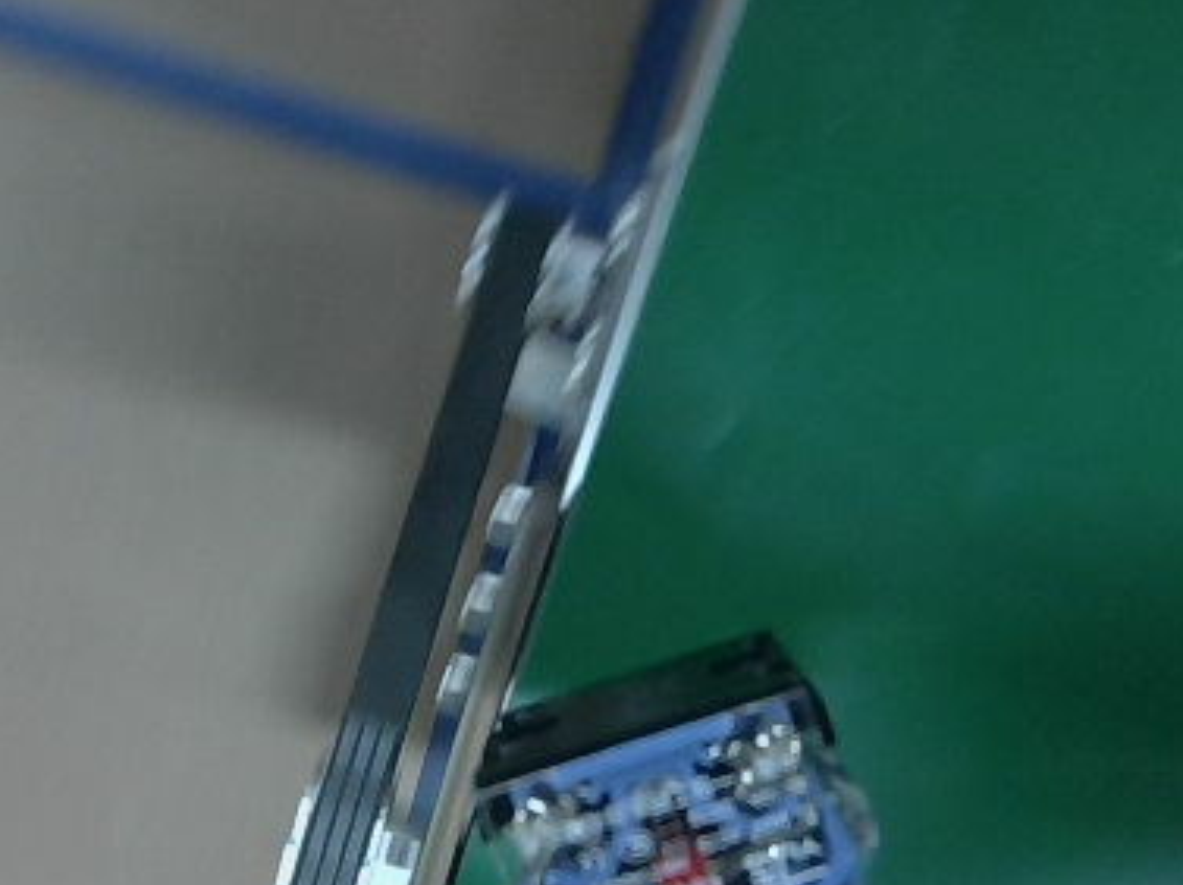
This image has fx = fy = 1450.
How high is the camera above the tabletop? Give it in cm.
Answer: The lens's height over the tabletop is 29.8 centimeters.
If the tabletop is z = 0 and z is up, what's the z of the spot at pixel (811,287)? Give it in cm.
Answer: Relative to the tabletop, the height of the spot at pixel (811,287) is 7.6 centimeters.
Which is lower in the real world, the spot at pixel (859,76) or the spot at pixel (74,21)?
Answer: Of the spot at pixel (859,76) and the spot at pixel (74,21), the spot at pixel (74,21) is lower.
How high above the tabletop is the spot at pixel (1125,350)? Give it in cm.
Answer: Relative to the tabletop, the height of the spot at pixel (1125,350) is 7.6 centimeters.
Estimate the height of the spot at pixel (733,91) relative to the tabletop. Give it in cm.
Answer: Relative to the tabletop, the height of the spot at pixel (733,91) is 7.6 centimeters.
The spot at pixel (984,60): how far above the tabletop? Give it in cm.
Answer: Measured up from the tabletop, the spot at pixel (984,60) is at 7.6 centimeters.
